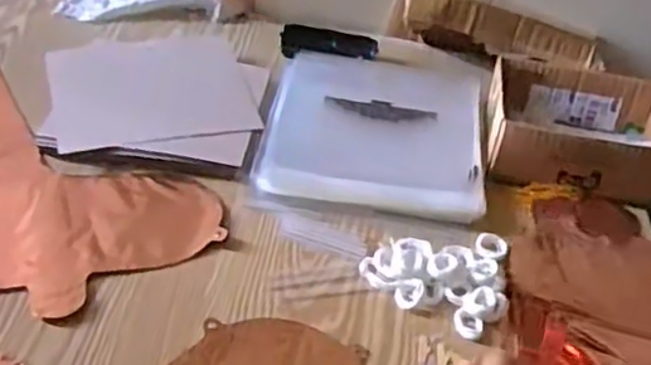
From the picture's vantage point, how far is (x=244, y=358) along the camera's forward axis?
1.875ft

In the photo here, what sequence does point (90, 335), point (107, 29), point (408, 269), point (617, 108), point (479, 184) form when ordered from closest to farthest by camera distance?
1. point (90, 335)
2. point (408, 269)
3. point (479, 184)
4. point (617, 108)
5. point (107, 29)

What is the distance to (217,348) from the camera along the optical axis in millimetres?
575

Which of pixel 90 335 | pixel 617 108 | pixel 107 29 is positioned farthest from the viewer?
pixel 107 29

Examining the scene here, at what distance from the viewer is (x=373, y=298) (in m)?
0.634

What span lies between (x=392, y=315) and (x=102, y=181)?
303 mm

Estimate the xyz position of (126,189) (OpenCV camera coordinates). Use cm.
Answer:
(-18.6, 0.7, 70.4)

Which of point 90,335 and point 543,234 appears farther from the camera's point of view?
point 543,234

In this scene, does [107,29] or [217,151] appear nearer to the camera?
[217,151]

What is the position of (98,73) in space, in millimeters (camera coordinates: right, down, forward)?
(-242, -116, 810)

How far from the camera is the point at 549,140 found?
72.9 centimetres

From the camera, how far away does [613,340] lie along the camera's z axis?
2.003ft

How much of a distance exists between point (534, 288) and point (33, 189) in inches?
18.33

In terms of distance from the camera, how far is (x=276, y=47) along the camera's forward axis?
0.894 m

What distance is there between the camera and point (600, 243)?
68.7cm

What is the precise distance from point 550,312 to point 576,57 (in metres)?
0.389

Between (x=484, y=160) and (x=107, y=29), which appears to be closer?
(x=484, y=160)

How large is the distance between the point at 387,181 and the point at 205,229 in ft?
0.588

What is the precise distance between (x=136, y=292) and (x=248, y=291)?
0.091 m

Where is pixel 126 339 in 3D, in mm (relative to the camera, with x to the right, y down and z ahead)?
(-153, 121, 577)

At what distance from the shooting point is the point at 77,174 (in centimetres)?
72.0

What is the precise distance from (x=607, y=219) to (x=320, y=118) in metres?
0.300

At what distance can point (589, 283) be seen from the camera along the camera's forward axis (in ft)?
2.149
